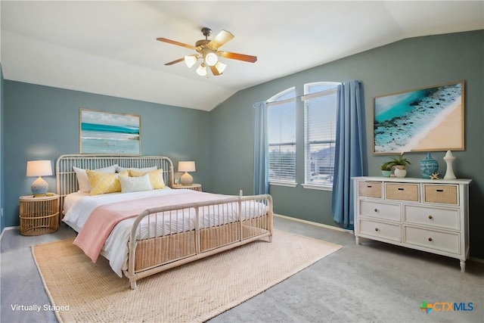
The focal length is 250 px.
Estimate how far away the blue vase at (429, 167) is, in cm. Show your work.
Endpoints: (429, 152), (429, 178)
Actual size ≈ 32.1 cm
Apparent size = 178 - 152 = 26 px
Depth = focal length × actual size / apparent size = 250 × 32.1 / 26 = 308.7 cm
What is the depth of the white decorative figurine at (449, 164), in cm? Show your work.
Endpoints: (448, 150), (449, 179)
Actual size ≈ 34.0 cm
Apparent size = √((449 - 448)² + (179 - 150)²) = 29 px
Depth = focal length × actual size / apparent size = 250 × 34.0 / 29 = 293.1 cm
